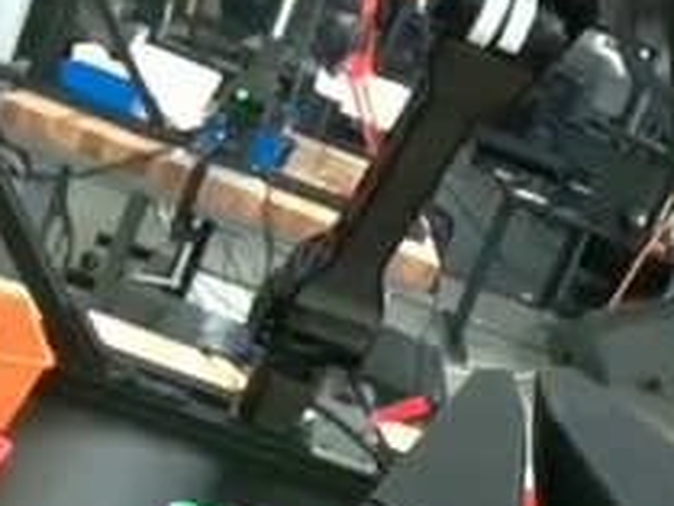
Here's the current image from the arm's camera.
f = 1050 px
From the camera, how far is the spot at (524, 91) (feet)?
2.1 feet
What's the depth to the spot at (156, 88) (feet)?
6.3 feet
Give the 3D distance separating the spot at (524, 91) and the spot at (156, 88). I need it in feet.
4.5 feet
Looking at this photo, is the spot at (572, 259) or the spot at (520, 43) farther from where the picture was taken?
the spot at (572, 259)
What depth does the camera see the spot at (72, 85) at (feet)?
6.0 feet
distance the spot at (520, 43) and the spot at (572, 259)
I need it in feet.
11.3 feet
